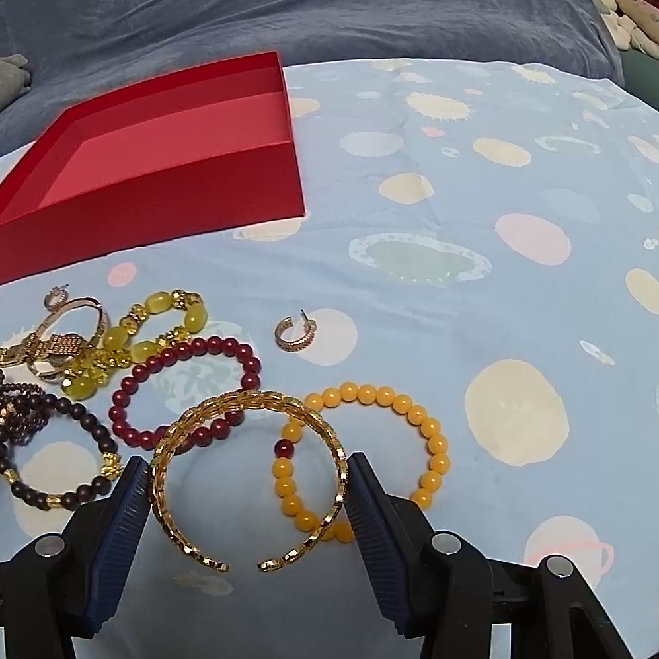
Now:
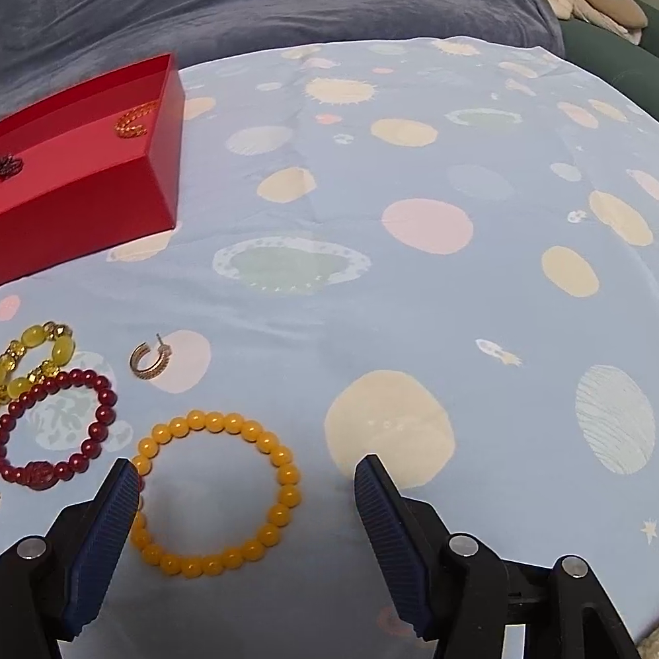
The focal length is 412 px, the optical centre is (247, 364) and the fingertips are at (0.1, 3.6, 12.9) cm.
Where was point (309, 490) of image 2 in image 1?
[454, 460]
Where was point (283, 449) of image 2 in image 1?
[433, 422]
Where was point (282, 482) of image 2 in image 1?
[433, 451]
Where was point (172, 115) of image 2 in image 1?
[289, 110]
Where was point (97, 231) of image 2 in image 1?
[219, 211]
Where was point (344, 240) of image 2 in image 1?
[466, 243]
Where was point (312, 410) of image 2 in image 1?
[453, 389]
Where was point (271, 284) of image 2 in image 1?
[408, 275]
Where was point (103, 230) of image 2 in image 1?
[225, 210]
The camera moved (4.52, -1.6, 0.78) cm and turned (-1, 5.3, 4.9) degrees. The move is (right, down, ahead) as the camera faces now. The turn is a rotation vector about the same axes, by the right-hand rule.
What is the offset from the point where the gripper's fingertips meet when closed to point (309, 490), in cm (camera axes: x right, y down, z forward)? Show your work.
Match in image 1: (454, 460)
Lens distortion: too large to triangulate
Depth by eye ≈ 13.4 cm
Right of the camera ≈ 2.1 cm
Down from the camera ≈ 4.3 cm
Offset = (right, down, depth) - fingertips = (2.1, 4.3, 13.4) - (0.1, 3.6, 12.9) = (2.0, 0.7, 0.5) cm
If I closed now, would that point be between the fingertips? maybe
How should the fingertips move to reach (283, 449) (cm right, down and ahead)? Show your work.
Match in image 1: (433, 422)
Lens distortion: too large to triangulate
Depth by eye ≈ 14.0 cm
Right of the camera = (x - centre x) * depth / focal length = (283 - 247) * 14.0 / 412 = 1.2 cm
Down from the camera = (y - centre y) * depth / focal length = (449 - 364) * 14.0 / 412 = 2.9 cm
Offset = (right, down, depth) - fingertips = (1.2, 2.9, 14.0) - (0.1, 3.6, 12.9) = (1.1, -0.7, 1.1) cm
If I closed now, would that point be between the fingertips? maybe
